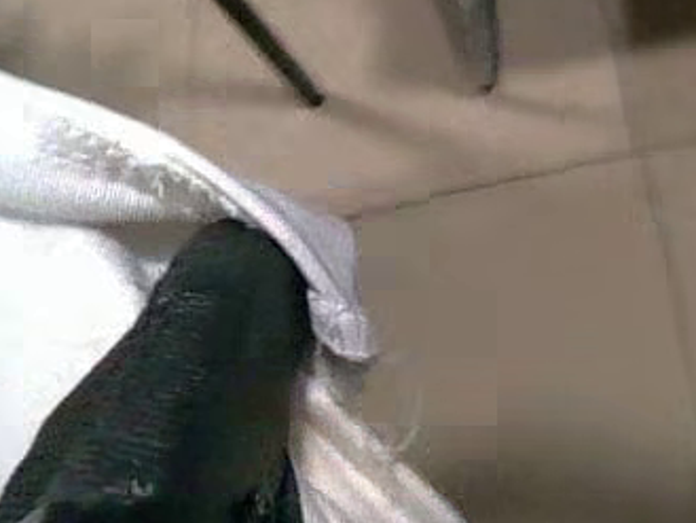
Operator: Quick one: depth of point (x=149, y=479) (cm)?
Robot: 6.4 centimeters.
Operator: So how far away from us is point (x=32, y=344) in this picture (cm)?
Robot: 10.4 centimeters.
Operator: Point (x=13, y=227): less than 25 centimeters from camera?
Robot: Yes.
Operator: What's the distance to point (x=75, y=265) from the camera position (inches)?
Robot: 4.1 inches.
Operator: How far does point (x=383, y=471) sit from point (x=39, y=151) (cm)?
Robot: 5.7 centimeters.
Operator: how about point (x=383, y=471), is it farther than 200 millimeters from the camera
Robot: No.
